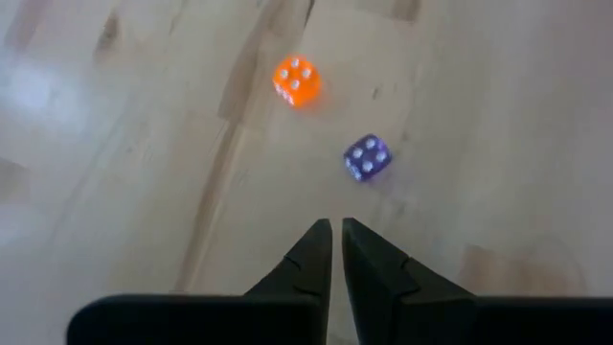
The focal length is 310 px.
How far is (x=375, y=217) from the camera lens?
0.393 feet

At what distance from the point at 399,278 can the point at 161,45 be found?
13.5 centimetres

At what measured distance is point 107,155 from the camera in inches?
5.14

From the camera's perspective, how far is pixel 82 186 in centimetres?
13.0

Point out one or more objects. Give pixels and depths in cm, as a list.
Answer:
- tiny orange die (295,80): 11.6 cm
- tiny purple die (366,158): 11.3 cm

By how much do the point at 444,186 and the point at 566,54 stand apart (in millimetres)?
73

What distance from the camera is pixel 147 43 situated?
0.445 ft

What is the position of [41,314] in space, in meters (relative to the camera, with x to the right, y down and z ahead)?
(-0.108, 0.056, 0.124)

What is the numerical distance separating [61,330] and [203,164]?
8.7 centimetres

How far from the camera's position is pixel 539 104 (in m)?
0.120

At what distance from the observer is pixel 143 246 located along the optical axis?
12.5 cm

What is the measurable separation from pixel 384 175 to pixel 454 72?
0.167 feet

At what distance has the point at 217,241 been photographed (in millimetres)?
123

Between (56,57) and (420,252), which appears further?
(56,57)

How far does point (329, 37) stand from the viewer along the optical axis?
0.130 m

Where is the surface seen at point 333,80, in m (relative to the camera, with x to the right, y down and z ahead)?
(0.010, -0.039, 0.128)
